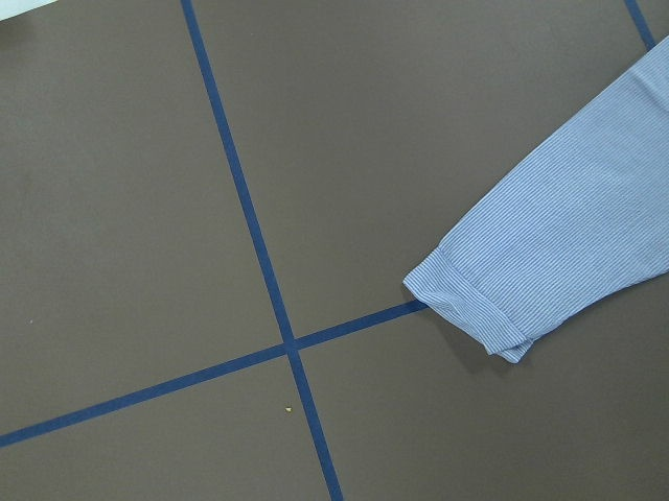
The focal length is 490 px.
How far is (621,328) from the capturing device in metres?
0.415

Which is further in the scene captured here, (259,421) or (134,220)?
(134,220)

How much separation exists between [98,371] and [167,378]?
63mm

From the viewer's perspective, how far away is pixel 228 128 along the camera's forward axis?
1.496 ft

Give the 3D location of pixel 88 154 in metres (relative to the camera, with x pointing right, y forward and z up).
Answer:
(-0.233, 0.459, 0.093)

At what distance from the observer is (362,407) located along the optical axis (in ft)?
1.362

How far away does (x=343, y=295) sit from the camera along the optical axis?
429 millimetres

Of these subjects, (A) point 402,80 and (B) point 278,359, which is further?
(A) point 402,80

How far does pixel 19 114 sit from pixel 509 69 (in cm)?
46.9

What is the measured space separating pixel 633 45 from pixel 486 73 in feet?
0.458

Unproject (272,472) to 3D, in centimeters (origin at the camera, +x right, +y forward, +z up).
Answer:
(-5.3, 41.1, -18.5)

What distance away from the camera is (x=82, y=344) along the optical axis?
0.434 m

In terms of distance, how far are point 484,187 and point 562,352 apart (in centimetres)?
15.8

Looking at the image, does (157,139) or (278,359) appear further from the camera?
(157,139)

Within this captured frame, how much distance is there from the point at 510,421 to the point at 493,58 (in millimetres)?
326

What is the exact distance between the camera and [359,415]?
414mm

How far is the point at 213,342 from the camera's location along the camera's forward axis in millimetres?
428

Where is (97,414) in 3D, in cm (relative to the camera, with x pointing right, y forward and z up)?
(-20.7, 42.4, -14.1)

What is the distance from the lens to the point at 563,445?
0.404m

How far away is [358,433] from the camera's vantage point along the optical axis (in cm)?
41.2

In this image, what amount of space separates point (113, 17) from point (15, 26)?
101mm
